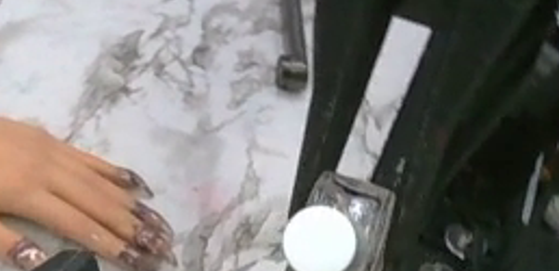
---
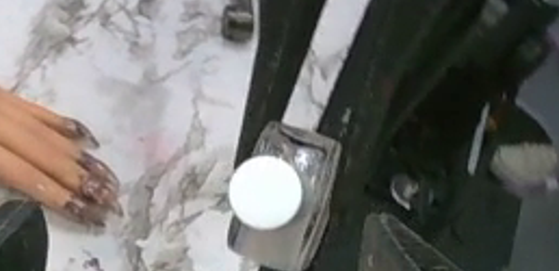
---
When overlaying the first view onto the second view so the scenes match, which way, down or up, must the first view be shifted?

up

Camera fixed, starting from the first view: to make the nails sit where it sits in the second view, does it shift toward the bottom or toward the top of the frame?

toward the top

